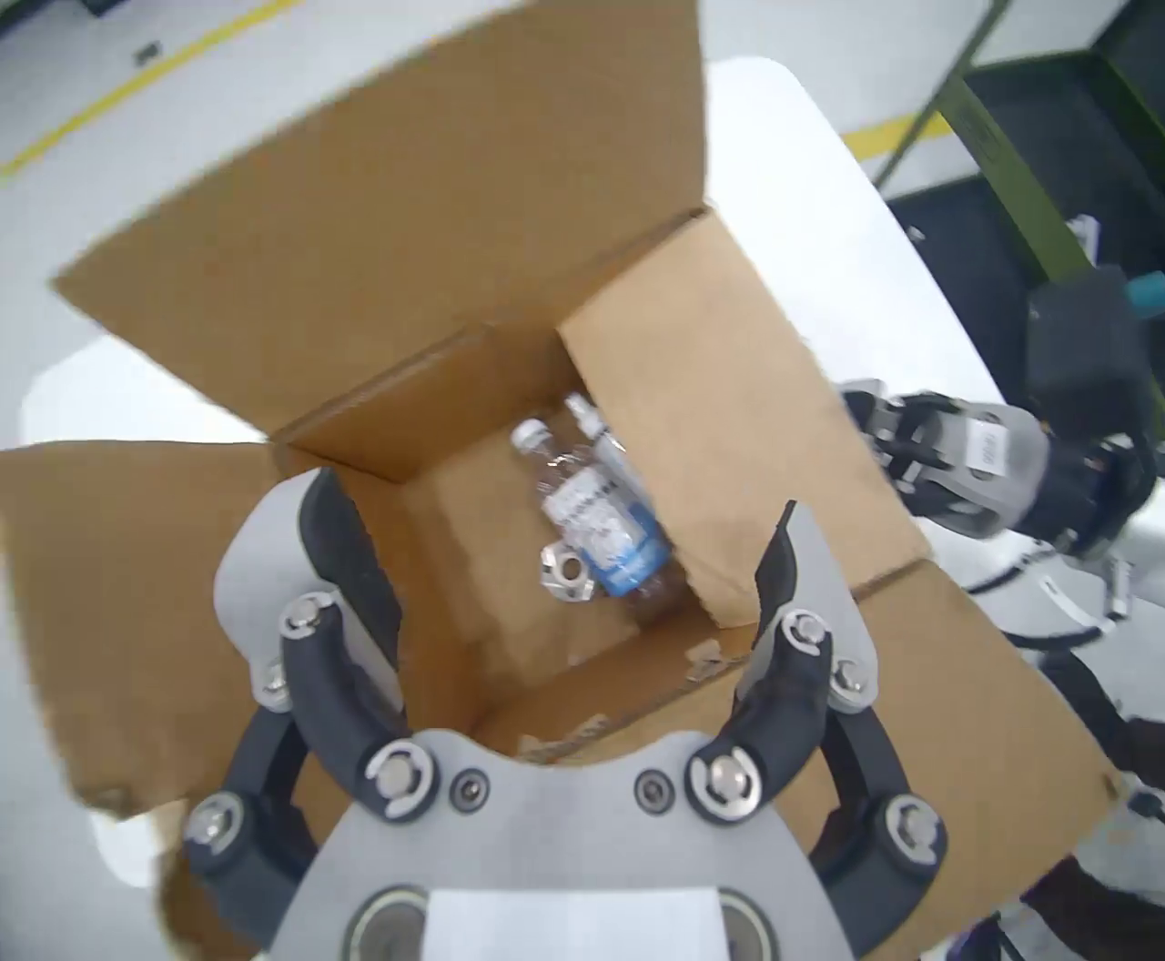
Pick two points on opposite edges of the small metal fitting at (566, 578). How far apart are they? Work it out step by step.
True span ≈ 5.6 cm
Opposite edges: (544, 548), (583, 602)
Span in pixels = √((583 − 544)² + (602 − 548)²) = 67 px
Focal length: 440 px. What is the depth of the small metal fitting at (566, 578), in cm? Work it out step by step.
Depth = focal length × true span / span in pixels = 440 × 5.6 / 67 = 36.8 cm
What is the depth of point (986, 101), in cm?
61.7
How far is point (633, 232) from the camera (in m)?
0.25
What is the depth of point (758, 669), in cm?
7.9
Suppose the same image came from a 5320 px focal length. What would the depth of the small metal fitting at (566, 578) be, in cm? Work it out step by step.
Depth = focal length × true span / span in pixels = 5320 × 5.6 / 67 = 444.7 cm
